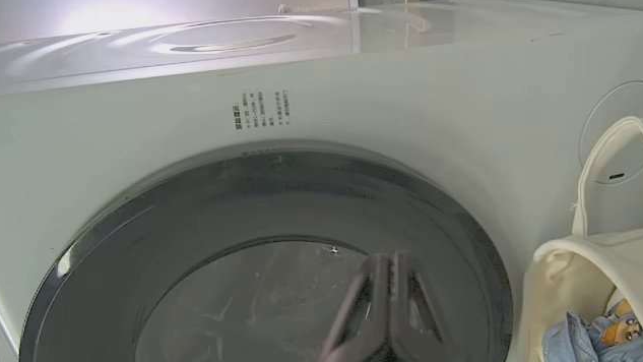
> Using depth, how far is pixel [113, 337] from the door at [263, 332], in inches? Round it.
6 in
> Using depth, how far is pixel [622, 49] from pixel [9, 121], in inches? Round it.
21 in
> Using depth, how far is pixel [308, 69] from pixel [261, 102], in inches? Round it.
2 in
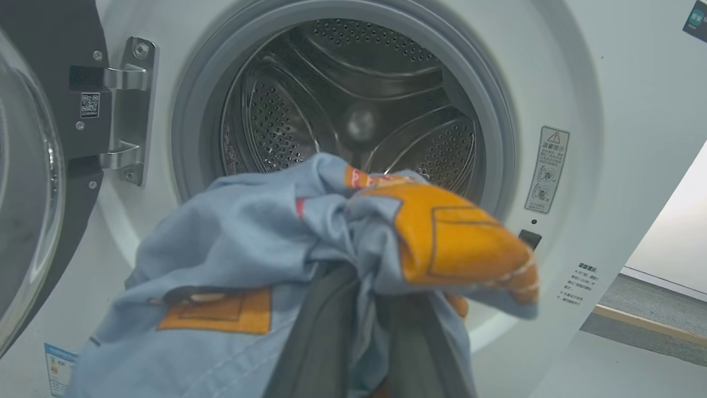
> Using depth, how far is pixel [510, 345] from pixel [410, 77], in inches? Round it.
17 in
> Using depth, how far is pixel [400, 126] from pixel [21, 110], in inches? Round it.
21 in
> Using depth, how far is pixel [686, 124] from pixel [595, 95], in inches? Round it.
3 in
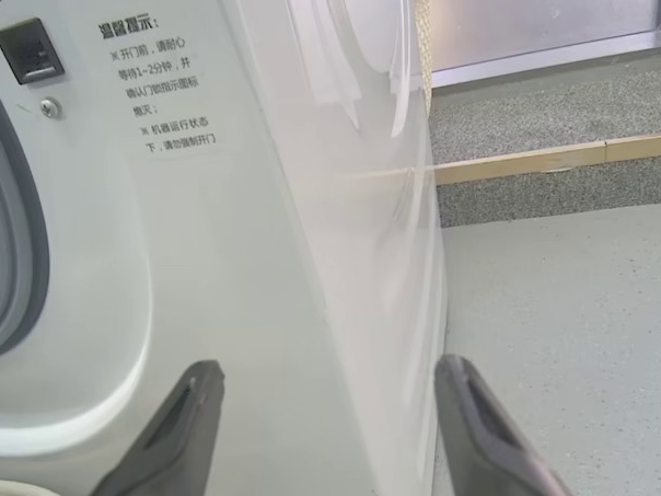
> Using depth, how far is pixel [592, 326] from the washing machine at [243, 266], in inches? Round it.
23 in
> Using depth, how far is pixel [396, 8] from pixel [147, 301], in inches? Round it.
13 in
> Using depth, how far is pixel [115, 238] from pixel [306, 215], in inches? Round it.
4 in
